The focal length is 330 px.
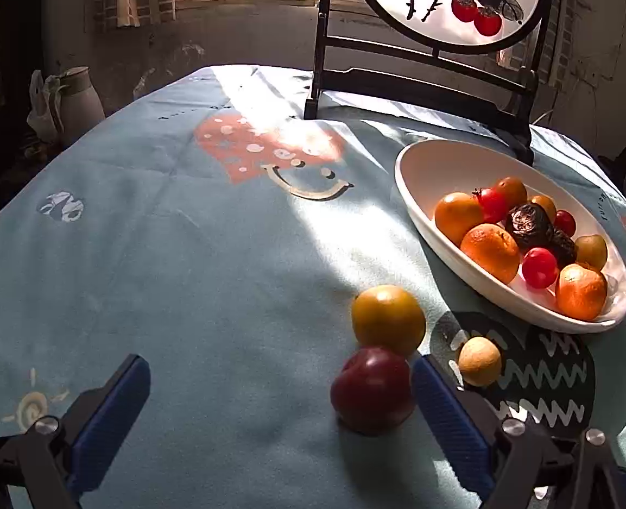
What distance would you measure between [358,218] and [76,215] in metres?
0.224

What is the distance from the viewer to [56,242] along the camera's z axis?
0.626 ft

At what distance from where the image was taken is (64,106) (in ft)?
2.086

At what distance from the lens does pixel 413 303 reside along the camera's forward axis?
0.165 m

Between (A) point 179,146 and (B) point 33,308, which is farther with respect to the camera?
(A) point 179,146

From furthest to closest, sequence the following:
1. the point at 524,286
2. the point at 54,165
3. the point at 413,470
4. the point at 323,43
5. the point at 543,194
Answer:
the point at 323,43 → the point at 543,194 → the point at 54,165 → the point at 524,286 → the point at 413,470

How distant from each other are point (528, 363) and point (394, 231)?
139mm

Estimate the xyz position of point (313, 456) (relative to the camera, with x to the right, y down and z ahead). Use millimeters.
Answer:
(2, 90, 130)

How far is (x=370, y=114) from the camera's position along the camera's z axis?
1.473ft

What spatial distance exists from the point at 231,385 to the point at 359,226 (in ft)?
0.504

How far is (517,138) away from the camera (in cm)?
45.4

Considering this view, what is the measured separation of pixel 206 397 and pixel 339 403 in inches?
2.49

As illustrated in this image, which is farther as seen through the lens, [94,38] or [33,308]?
[94,38]

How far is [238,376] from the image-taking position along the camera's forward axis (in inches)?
6.07

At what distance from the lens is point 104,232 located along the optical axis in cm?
20.6

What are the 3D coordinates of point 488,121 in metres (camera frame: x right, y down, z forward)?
(0.290, -0.215, 0.460)

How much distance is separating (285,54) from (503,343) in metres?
1.054

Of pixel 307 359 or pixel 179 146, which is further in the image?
pixel 179 146

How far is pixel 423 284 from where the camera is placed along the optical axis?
213mm

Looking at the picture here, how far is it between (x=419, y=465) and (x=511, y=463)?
0.296ft

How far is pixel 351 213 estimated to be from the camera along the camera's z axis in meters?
0.266

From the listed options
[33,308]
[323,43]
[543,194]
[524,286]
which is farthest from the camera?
[323,43]

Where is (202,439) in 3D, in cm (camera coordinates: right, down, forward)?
(-4.8, 8.4, 12.8)
